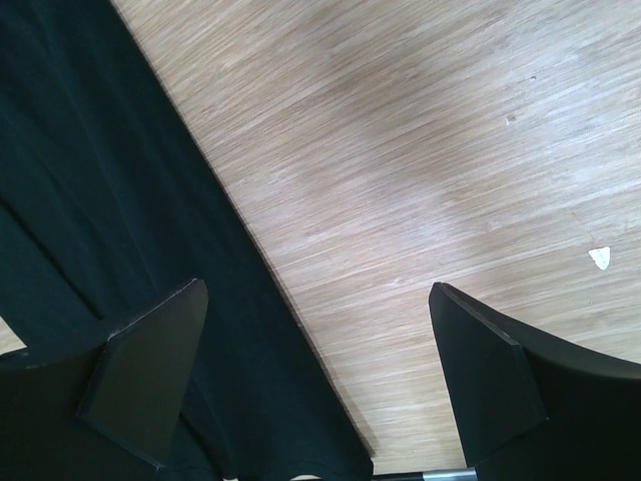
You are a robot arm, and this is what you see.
In the gripper's forward direction, the gap from the tips to the white fleck near (x=599, y=255) measures 4.5 cm.
The forward offset of the dark cloth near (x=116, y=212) from the gripper's fingertips along the tool axis is 10.8 cm.
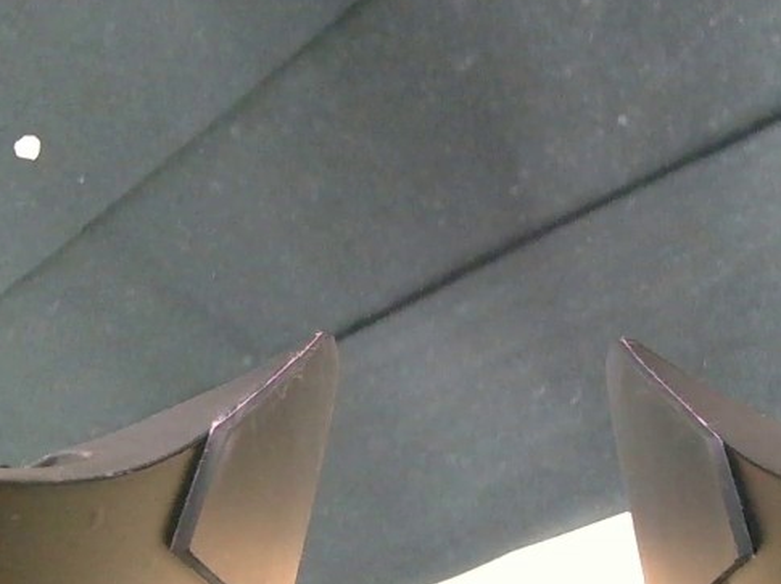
In the gripper's forward direction, the gap from the tips to the white fleck near (x=28, y=147) measures 7.3 cm.
